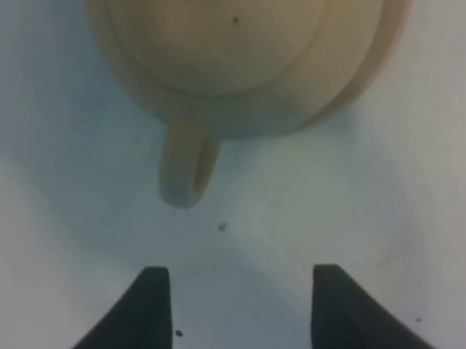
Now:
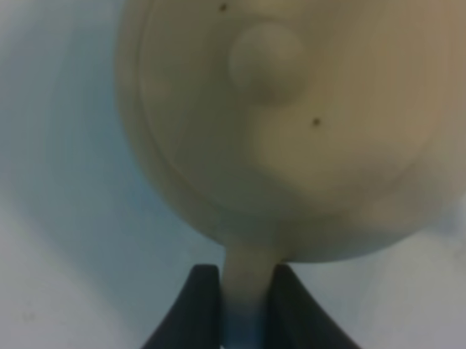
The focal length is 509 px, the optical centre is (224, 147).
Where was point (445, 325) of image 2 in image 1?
[356, 198]
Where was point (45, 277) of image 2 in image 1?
[15, 156]
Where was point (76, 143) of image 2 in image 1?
[52, 33]
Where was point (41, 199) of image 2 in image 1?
[15, 84]
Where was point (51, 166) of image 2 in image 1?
[27, 54]
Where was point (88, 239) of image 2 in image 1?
[59, 123]
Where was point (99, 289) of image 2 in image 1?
[67, 167]
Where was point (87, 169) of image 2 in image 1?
[62, 57]
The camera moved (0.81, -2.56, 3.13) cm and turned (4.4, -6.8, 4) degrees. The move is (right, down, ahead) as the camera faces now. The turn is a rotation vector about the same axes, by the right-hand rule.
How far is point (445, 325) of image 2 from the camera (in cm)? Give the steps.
Same point in image 1: (356, 198)
Lens distortion: small
Without the rotation = (356, 198) rotated by (-4.4, 6.8, -4) degrees = (429, 229)
Parallax in y = 229 - 325 = -96 px
Pixels from centre = 229 - 147 = 82 px
Depth = (focal length * move down - pixels from centre * move ahead) / parallax = (509 * (-2.56) - 82 * 3.13) / (-96) = (-1303.04 - 256.66) / (-96) = -1559.7 / (-96) = 16.2 cm
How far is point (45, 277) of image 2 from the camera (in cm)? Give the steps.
Same point in image 1: (15, 156)
Lens distortion: small
Without the rotation = (15, 156) rotated by (-4.4, 6.8, -4) degrees = (84, 206)
Parallax in y = 206 - 277 = -71 px
Pixels from centre = 206 - 147 = 59 px
Depth = (focal length * move down - pixels from centre * move ahead) / parallax = (509 * (-2.56) - 59 * 3.13) / (-71) = (-1303.04 - 184.67) / (-71) = -1487.71 / (-71) = 21.0 cm
